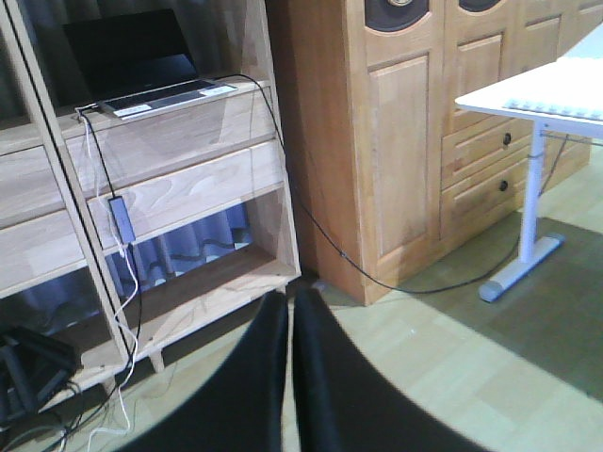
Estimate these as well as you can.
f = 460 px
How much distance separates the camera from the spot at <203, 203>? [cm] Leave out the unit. 129.6
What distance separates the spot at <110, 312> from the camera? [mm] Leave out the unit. 1246
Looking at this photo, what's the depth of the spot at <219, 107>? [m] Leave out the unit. 1.244
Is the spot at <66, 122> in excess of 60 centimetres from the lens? Yes
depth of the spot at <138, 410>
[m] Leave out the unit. 1.306
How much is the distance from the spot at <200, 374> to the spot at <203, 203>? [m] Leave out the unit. 0.516
